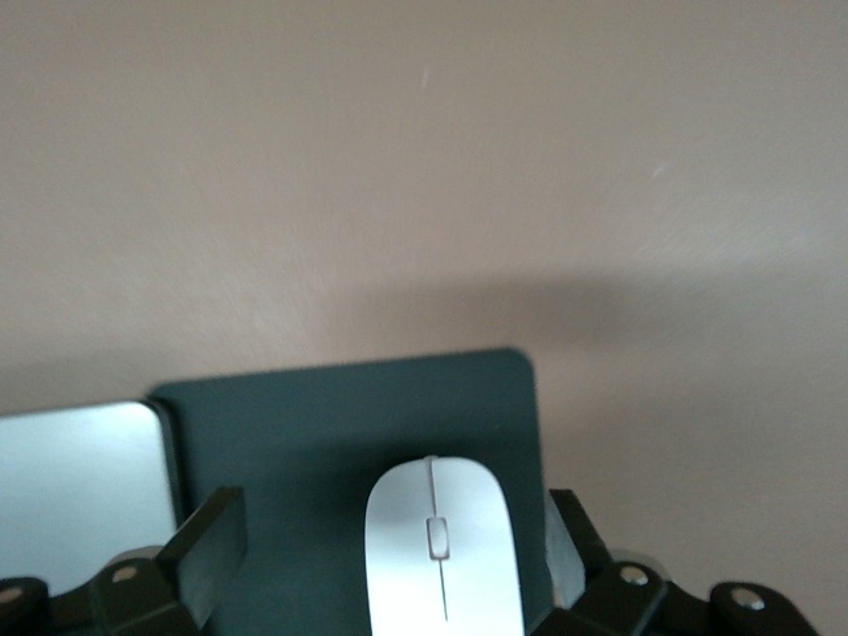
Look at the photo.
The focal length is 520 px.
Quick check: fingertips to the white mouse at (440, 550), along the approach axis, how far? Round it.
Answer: 3 centimeters.
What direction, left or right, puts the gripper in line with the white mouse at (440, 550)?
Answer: right
